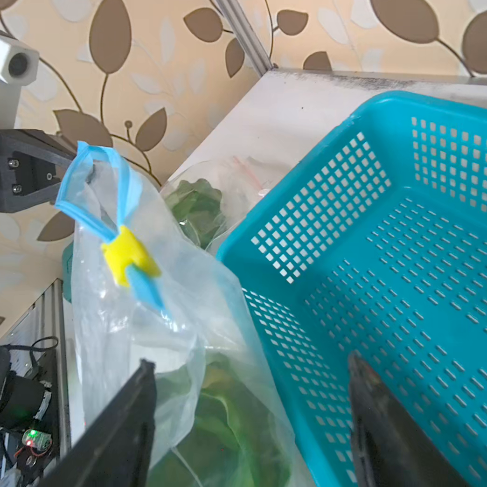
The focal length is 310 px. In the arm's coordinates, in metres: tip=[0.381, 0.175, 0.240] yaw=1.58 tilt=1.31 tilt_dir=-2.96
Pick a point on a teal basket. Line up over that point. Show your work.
Teal basket: pixel (467, 242)
Spot straight below the gripper: (408, 481)
Offset right in the picture ≈ 0.111 m
Offset up in the picture ≈ 0.163 m
Picture right, in the arm's axes = (cos(yaw), sin(yaw)) = (cos(1.58), sin(1.58)) = (-0.009, 1.000)
Picture up, in the arm's axes = (-sin(yaw), cos(yaw)) = (-1.000, -0.009)
Move = offset right × picture right + offset up × picture up = 0.111 × (-0.009, 1.000) + 0.163 × (-1.000, -0.009) = (-0.164, 0.110) m
Goal = tip + move = (0.381, 0.175) + (-0.164, 0.110) = (0.217, 0.285) m
Length of the move = √((-0.164)² + 0.110²) = 0.197 m
Lined up to begin with (within 0.02 m)? 0.197 ≥ 0.02, so no
